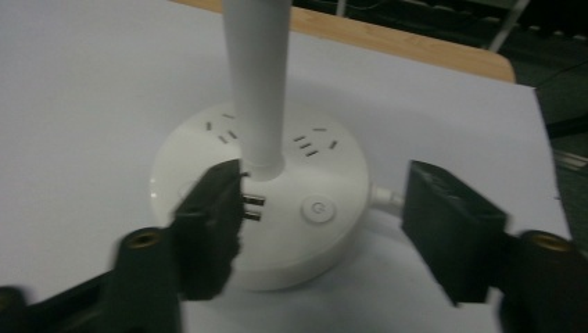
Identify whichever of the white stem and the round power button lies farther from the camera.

The round power button sits farther back.

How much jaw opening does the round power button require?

About 1.6 cm across.

